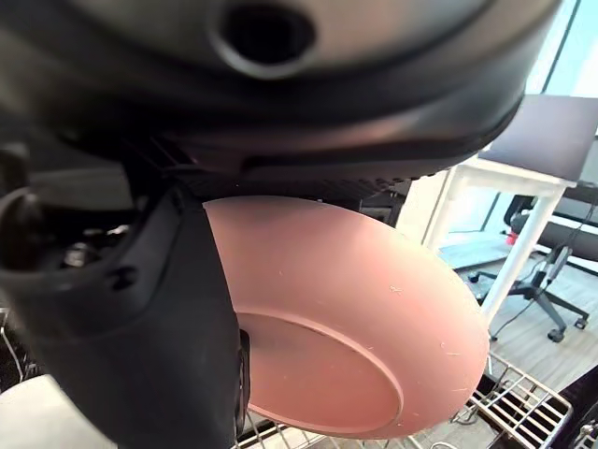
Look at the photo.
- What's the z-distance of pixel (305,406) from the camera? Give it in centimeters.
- It's 15.8 centimeters away.
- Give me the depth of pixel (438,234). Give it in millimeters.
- It's 621 millimeters away.
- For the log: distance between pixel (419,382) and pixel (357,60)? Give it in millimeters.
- It comes to 108 millimeters.
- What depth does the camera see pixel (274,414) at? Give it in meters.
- Close to 0.171 meters.
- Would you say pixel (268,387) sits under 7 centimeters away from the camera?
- no
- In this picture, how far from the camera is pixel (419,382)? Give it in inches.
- 4.1 inches, roughly.
